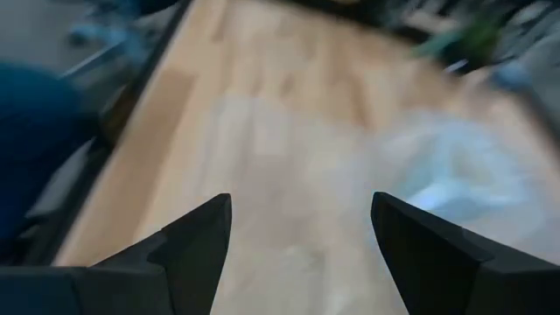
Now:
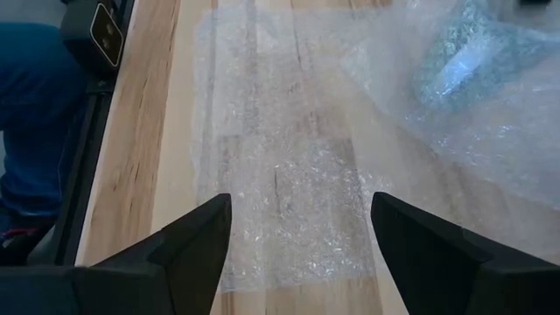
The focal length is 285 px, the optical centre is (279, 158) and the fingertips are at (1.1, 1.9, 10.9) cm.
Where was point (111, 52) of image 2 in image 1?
[112, 130]
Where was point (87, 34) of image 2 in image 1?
[98, 114]
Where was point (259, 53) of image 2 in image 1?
[254, 153]
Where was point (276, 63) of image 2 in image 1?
[267, 162]
